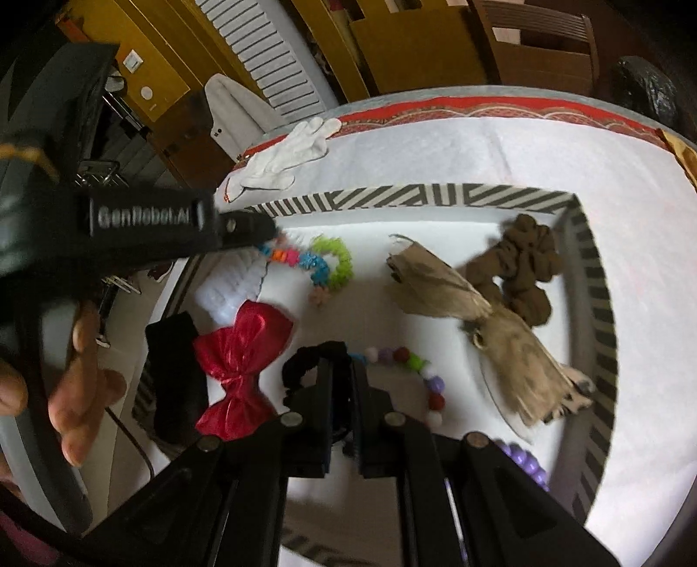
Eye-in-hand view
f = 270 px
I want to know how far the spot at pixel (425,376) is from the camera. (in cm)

Depth: 13.9 centimeters.

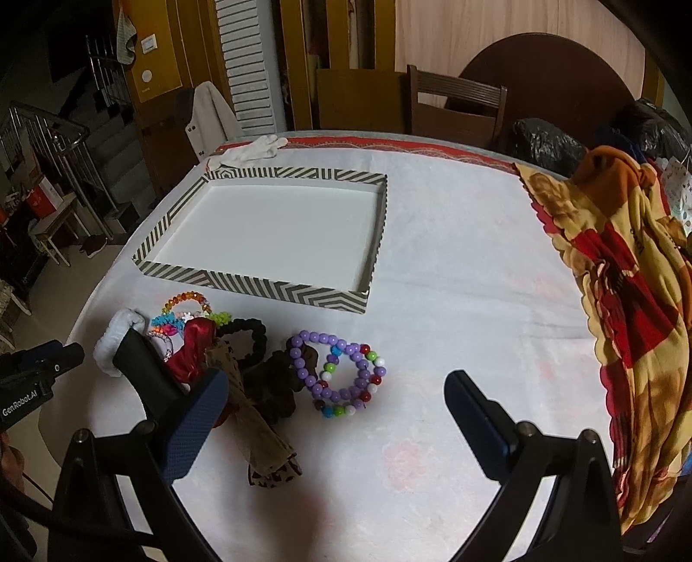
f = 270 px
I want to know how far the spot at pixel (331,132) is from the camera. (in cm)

Depth: 56.8 centimeters.

